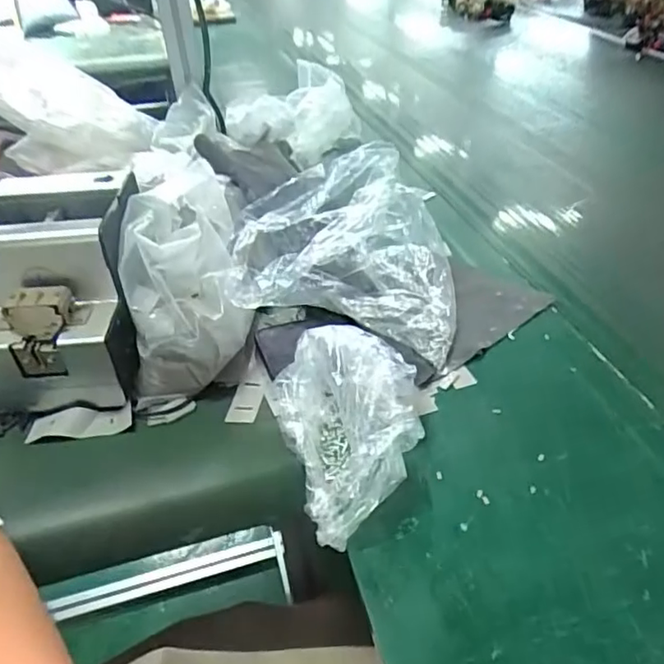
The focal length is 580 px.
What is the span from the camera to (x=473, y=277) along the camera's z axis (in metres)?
0.666

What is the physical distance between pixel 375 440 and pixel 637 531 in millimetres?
194

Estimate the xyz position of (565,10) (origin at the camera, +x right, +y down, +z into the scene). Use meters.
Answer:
(0.709, -0.976, 1.767)

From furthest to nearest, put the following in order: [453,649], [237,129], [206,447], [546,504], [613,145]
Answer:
[613,145] > [237,129] > [206,447] > [546,504] > [453,649]

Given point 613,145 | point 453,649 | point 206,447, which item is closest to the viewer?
point 453,649

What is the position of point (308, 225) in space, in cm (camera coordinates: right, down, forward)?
(-2.4, -10.8, 59.4)

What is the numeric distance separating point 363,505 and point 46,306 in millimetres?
297

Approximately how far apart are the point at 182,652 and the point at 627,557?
34.1 centimetres

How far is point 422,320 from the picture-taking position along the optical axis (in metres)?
0.573

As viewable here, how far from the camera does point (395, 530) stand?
41.6 cm

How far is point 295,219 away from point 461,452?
0.880ft

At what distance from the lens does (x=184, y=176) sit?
552mm

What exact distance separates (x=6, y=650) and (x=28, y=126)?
1.780 feet

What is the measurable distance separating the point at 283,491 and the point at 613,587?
0.233 m

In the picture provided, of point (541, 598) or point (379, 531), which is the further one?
point (379, 531)

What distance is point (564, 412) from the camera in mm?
492

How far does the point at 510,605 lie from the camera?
37.3cm

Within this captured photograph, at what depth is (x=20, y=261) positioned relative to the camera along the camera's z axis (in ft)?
1.581

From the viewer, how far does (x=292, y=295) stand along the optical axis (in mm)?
533

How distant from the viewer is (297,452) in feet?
1.495

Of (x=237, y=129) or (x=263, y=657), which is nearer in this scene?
(x=263, y=657)

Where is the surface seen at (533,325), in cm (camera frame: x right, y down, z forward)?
(20.4, -0.6, 58.8)
